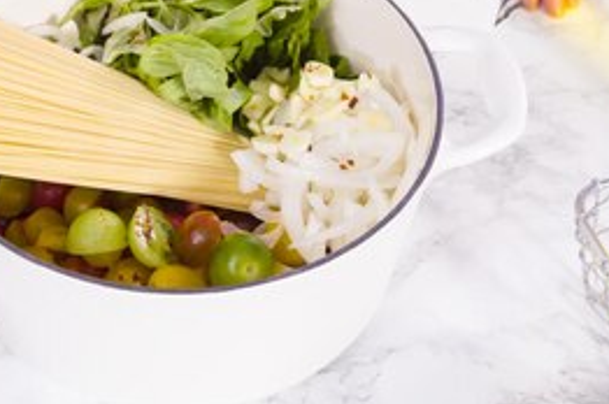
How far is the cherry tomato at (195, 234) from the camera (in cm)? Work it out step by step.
Endpoints: (199, 208), (199, 268)
Physical size ≈ 3.3 cm
Apparent size = 268 - 208 = 60 px
Focal length ≈ 1190 px
Depth = focal length × physical size / apparent size = 1190 × 3.3 / 60 = 65.5 cm
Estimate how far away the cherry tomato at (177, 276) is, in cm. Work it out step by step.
Endpoints: (148, 280), (205, 279)
Physical size ≈ 3.1 cm
Apparent size = √((205 - 148)² + (280 - 279)²) = 57 px
Depth = focal length × physical size / apparent size = 1190 × 3.1 / 57 = 64.7 cm
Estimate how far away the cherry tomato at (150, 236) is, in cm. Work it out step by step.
Endpoints: (149, 203), (149, 268)
Physical size ≈ 3.6 cm
Apparent size = 268 - 203 = 65 px
Depth = focal length × physical size / apparent size = 1190 × 3.6 / 65 = 65.9 cm
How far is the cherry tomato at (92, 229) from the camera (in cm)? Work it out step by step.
Endpoints: (66, 233), (126, 233)
Physical size ≈ 3.3 cm
Apparent size = 126 - 66 = 60 px
Depth = focal length × physical size / apparent size = 1190 × 3.3 / 60 = 65.5 cm
